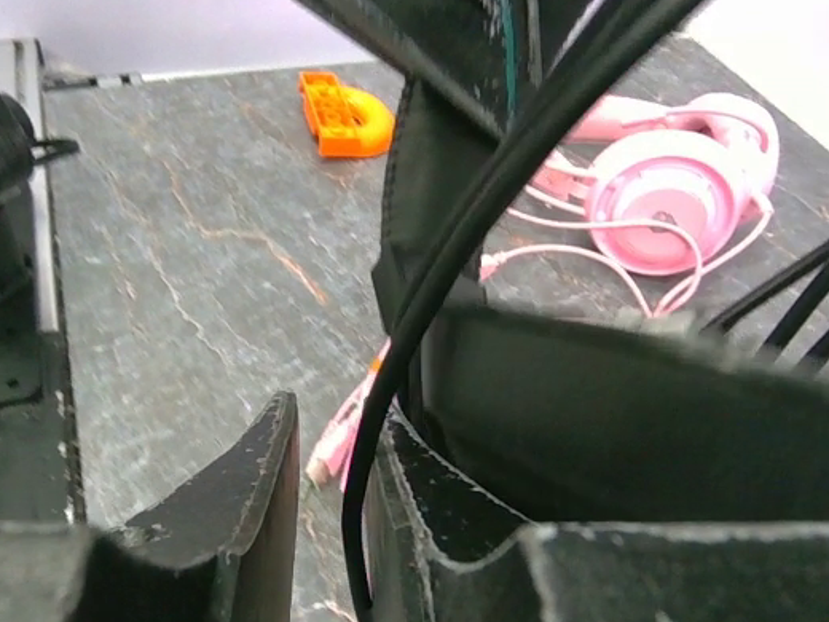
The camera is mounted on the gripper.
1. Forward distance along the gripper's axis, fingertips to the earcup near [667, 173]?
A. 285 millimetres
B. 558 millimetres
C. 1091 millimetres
A
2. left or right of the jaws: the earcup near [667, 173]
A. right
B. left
A
